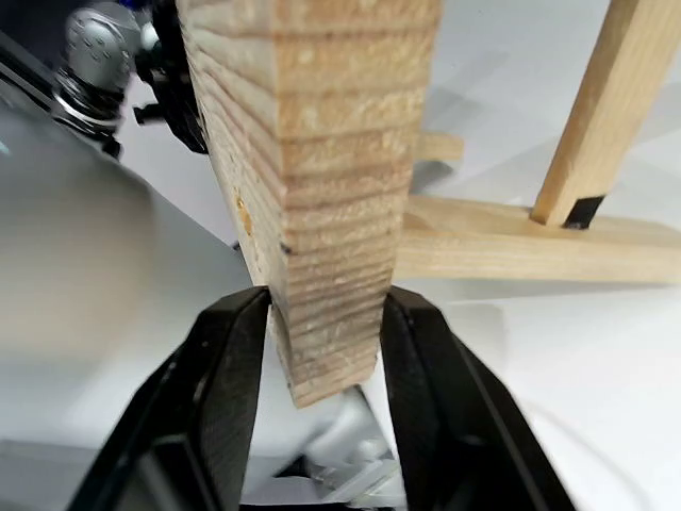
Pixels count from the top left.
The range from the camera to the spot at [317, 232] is 7.4 centimeters.
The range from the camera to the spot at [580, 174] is 13.4 centimeters.
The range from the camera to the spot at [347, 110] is 6.3 centimeters.
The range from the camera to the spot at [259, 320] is 9.0 centimeters.
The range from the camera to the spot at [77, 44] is 27.9 centimeters.
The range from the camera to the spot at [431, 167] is 36.4 centimeters.
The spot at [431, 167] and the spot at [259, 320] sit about 33.0 centimeters from each other.
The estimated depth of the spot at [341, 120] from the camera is 6.4 centimeters.
